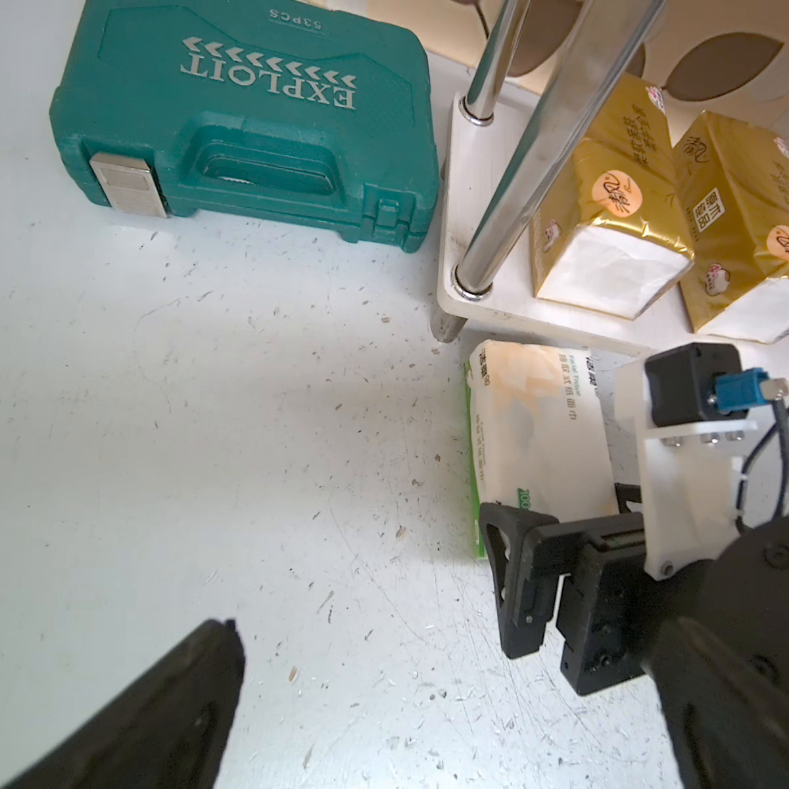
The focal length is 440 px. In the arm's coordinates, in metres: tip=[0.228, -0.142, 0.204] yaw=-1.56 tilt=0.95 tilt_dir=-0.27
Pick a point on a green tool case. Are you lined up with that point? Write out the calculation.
Green tool case: at (257, 108)
Where the gripper would land if lowered vertically: (336, 621)
Error right in the picture ≈ -0.092 m
Error up in the picture ≈ 0.302 m
Picture right, in the arm's axes = (cos(yaw), sin(yaw)) = (cos(-1.56), sin(-1.56)) = (0.011, -1.000)
Picture up, in the arm's axes = (-sin(yaw), cos(yaw)) = (1.000, 0.011)
Move = error right × picture right + error up × picture up = -0.092 × (0.011, -1.000) + 0.302 × (1.000, 0.011) = (0.301, 0.095) m
Goal = tip + move = (0.228, -0.142) + (0.301, 0.095) = (0.529, -0.047) m
Length of the move = √(0.301² + 0.095²) = 0.316 m
Lined up (within 0.02 m)? 0.316 ≥ 0.02, so no
